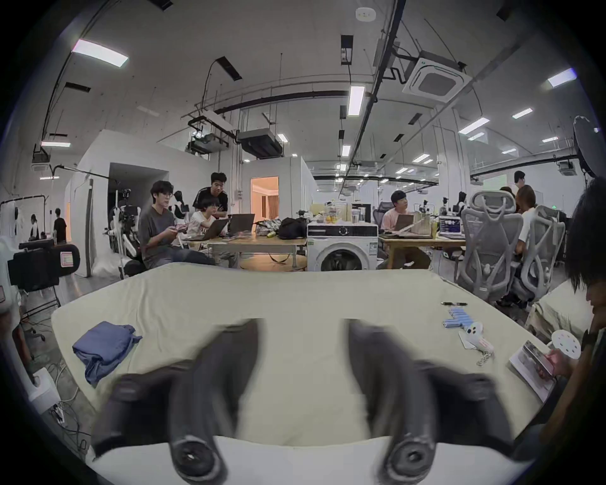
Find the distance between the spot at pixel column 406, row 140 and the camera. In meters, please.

Maybe 6.944 meters.

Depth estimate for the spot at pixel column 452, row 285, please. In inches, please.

It's about 28.9 inches away.

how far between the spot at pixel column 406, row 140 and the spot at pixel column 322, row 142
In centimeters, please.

Just about 423.1 centimeters.

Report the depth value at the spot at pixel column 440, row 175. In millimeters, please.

I'd estimate 4917 millimeters.

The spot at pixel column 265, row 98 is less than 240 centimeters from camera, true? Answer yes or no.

No.

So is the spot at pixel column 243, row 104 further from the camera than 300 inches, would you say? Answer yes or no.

No.

